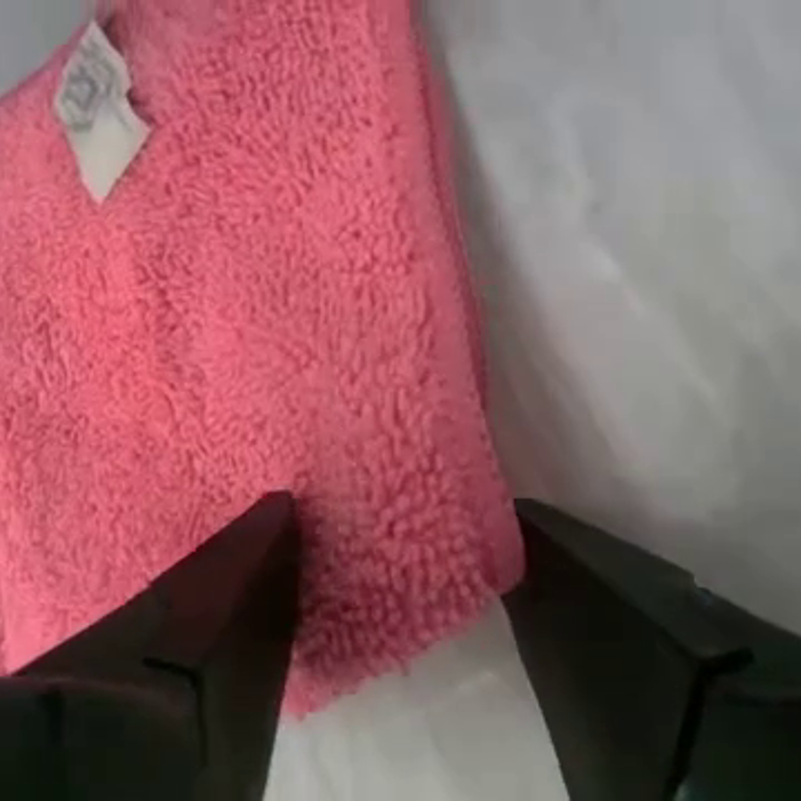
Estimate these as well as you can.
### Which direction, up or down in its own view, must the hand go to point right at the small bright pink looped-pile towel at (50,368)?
up

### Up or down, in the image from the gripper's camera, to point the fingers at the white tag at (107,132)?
up

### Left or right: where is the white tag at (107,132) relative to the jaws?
left

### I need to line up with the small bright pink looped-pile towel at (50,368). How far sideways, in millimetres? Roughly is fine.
left by 70

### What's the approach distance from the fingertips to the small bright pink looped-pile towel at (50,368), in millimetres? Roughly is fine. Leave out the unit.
44

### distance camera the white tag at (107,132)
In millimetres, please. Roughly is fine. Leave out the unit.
138

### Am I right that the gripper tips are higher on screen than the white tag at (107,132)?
no

